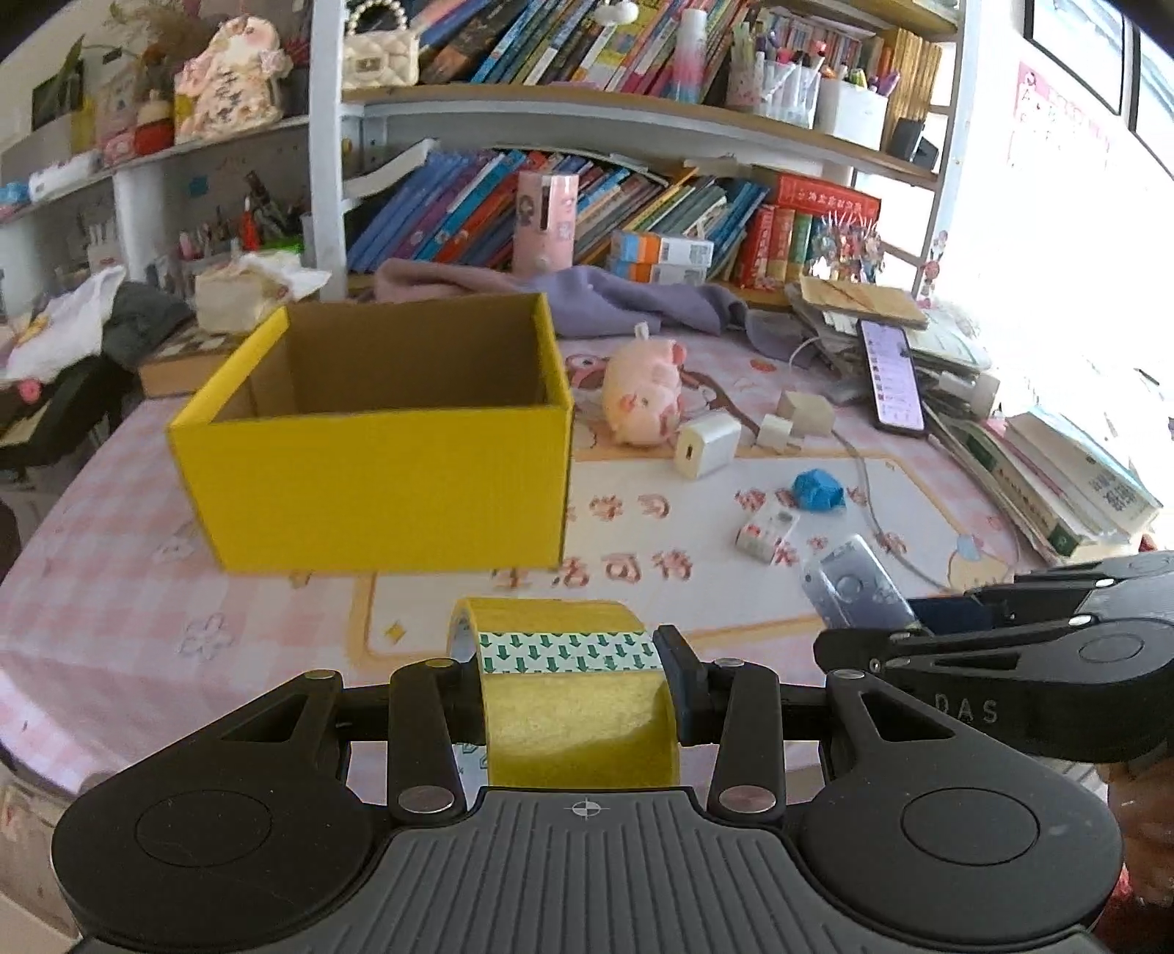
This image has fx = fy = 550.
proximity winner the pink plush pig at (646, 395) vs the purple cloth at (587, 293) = pink plush pig
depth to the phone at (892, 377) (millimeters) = 576
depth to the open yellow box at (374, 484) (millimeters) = 284
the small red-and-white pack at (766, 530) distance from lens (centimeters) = 38
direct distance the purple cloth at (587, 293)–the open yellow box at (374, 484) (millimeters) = 450
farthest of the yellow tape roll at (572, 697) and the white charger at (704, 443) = white charger
